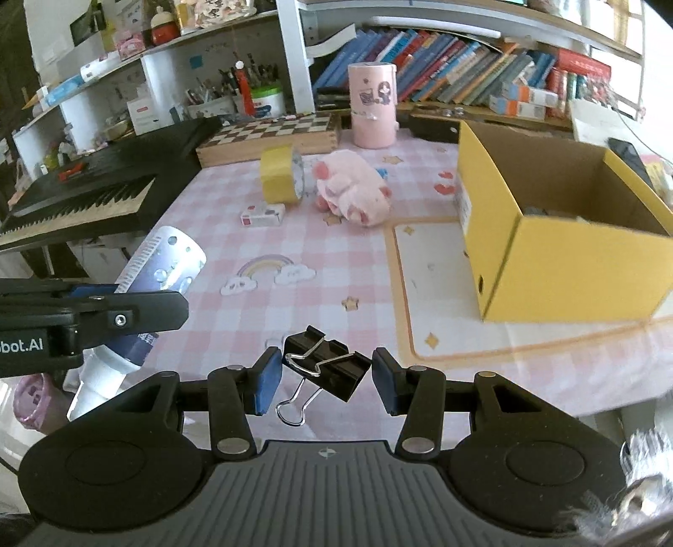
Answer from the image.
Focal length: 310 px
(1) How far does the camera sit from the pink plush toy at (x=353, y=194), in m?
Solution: 0.349
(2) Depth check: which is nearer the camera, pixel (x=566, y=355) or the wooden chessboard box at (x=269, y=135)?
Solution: pixel (x=566, y=355)
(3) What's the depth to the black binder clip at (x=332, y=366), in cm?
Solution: 13.6
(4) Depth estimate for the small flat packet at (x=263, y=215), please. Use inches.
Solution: 15.8
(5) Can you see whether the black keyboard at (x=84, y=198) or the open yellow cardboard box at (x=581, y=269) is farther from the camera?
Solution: black keyboard
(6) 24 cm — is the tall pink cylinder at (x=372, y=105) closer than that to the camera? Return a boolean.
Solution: false
